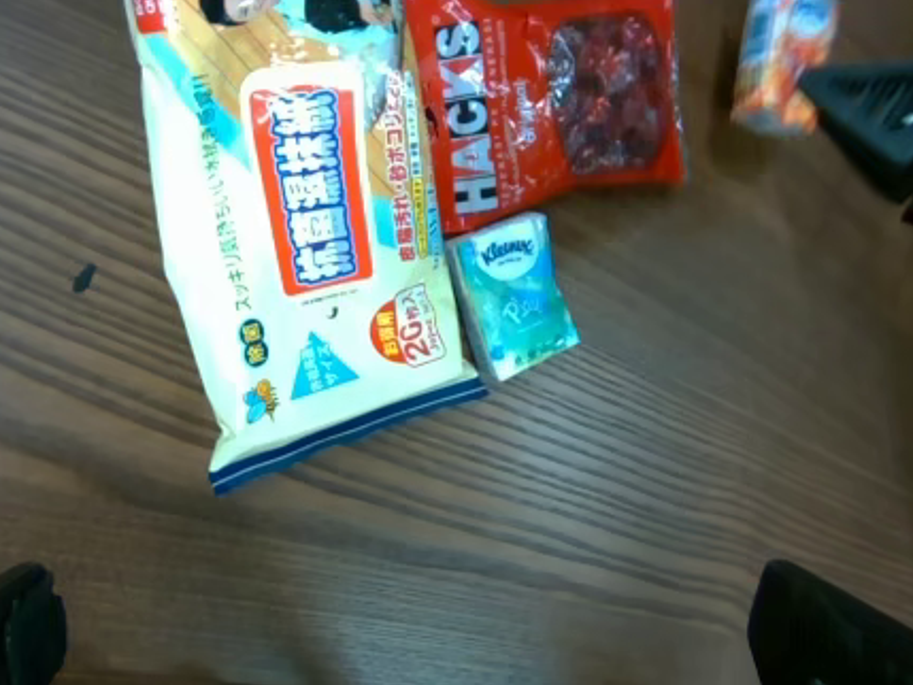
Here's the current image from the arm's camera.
For the fingertips to be even with the orange box at <792, 15>, the arm must advance 35.7 cm.
Relative to the jaws, the side-to-side position of the orange box at <792, 15> is 21.5 cm right.
In the eye-in-hand camera, the up/down gap between the gripper's aim and the orange box at <792, 15> is 7.4 cm up.
